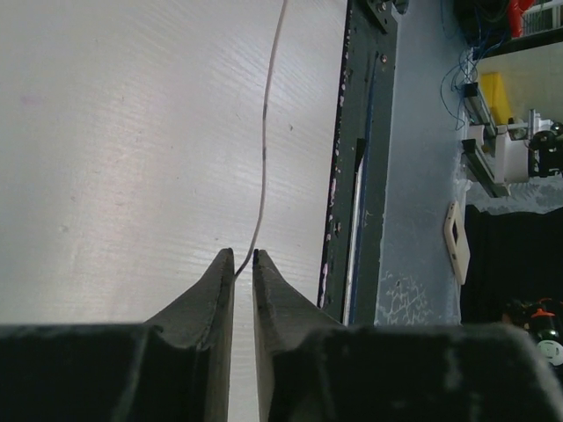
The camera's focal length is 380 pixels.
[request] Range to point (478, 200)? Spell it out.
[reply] One thousand sixty-five millimetres
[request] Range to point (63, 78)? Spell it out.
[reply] One hundred fifty-nine millimetres
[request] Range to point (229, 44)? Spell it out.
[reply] Two hundred forty-six millimetres
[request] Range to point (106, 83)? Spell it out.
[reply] One hundred seventy-six millimetres
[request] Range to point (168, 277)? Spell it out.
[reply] Two hundred seven millimetres
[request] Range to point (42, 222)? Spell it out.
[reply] One hundred fifty-two millimetres
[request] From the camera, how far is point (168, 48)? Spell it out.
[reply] Two hundred six millimetres
